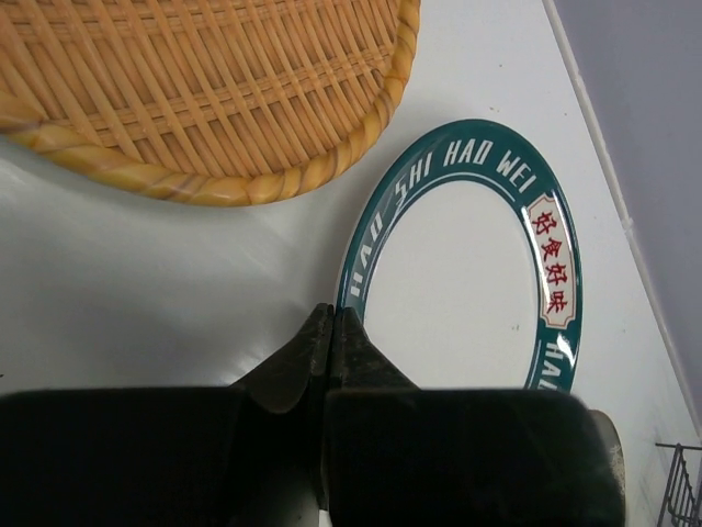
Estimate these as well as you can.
<question>the depth at the spot at pixel <659, 115>, in cm? No need to be exact. Return JSON.</question>
<answer>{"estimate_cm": 35}</answer>
<question>What's the range from the camera to the spot at pixel <13, 216>, in cm? No need to be exact. Return JSON.</question>
<answer>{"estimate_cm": 11}</answer>
<question>What distance is the spot at pixel <205, 157> from the camera at, in cm? No need to be exact. Return JSON.</question>
<answer>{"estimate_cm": 12}</answer>
<question>More than 20 cm between the camera and the spot at pixel <301, 182>? Return JSON.</question>
<answer>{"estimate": false}</answer>
<question>Please tell me the depth of the spot at pixel <23, 380> as seen from the camera. I need it in cm. No need to be exact. Return JSON.</question>
<answer>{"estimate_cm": 11}</answer>
<question>Find the distance between the spot at pixel <325, 320> and the camera. I need it in cm. No need to be exact. Return JSON.</question>
<answer>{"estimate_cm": 13}</answer>
<question>Estimate depth: the spot at pixel <85, 68>. I need it in cm. No need to be exact. Return JSON.</question>
<answer>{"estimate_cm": 10}</answer>
